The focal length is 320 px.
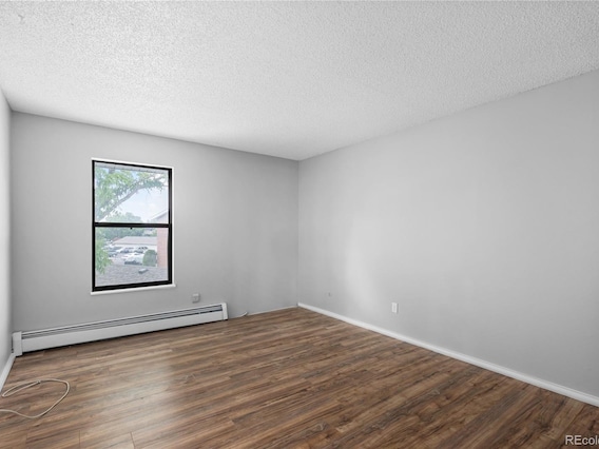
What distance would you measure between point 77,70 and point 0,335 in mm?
2346

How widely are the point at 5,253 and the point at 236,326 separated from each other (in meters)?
2.64

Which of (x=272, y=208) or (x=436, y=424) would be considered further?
(x=272, y=208)

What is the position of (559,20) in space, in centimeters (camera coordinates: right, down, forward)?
(157, -123, 193)

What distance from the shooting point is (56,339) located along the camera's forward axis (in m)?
3.48

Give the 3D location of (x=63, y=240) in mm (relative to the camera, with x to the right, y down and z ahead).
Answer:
(-2700, 187, 3613)

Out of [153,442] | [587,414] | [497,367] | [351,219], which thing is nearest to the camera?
[153,442]

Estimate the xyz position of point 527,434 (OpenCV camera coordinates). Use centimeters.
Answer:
(148, 136, 207)

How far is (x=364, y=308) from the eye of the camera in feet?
14.5

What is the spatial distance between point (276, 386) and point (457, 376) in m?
1.64

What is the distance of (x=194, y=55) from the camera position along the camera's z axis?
230cm

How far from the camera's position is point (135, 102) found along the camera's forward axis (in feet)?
10.3

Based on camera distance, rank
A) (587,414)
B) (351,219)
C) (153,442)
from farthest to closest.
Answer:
1. (351,219)
2. (587,414)
3. (153,442)

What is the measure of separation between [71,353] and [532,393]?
14.4ft

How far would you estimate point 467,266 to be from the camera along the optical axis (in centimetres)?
329

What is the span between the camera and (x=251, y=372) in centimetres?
296

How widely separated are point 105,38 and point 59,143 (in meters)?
2.11

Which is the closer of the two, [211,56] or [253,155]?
[211,56]

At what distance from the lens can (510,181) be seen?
2962 mm

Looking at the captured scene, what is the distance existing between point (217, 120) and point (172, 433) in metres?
3.02

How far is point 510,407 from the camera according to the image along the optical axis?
94.5 inches

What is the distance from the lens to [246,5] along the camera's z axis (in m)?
1.80

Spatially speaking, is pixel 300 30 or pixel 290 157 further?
pixel 290 157
